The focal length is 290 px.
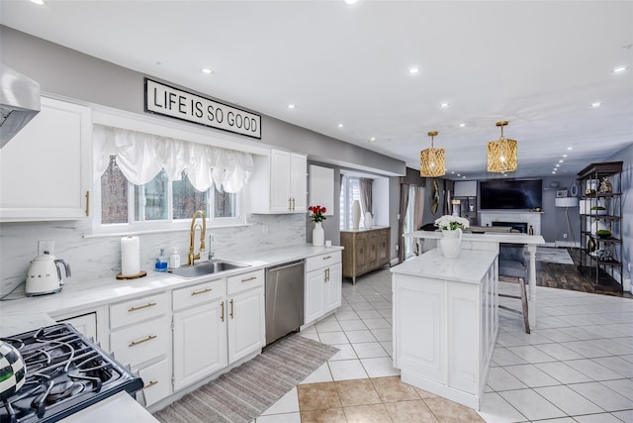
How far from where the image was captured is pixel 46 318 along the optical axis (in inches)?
57.8

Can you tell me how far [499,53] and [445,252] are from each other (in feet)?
5.82

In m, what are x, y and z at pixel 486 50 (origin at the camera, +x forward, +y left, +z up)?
(2.01, -1.16, 1.10)

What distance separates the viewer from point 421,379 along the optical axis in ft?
7.68

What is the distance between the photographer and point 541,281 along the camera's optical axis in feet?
18.2

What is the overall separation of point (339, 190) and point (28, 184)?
14.3ft

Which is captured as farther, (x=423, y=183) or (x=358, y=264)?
(x=423, y=183)

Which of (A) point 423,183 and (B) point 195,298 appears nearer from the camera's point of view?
(B) point 195,298

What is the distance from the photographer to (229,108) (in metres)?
2.98

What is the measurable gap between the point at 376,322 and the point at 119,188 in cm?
311

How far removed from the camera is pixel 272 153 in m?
3.47

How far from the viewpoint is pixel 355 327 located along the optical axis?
11.6 ft

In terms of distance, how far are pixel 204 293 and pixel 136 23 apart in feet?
6.10

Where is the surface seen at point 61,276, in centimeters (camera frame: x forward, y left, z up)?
(194, 168, -43)

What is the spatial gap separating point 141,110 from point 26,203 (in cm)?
101

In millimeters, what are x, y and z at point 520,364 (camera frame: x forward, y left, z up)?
(2711, -1879, -1401)

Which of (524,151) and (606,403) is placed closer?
(606,403)

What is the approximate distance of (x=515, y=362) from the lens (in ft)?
9.01

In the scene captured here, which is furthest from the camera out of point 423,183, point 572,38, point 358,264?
point 423,183

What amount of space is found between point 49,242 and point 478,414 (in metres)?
3.19

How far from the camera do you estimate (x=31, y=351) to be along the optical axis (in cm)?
107

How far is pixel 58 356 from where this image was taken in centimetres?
105

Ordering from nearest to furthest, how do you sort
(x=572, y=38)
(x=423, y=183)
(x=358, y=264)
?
(x=572, y=38), (x=358, y=264), (x=423, y=183)
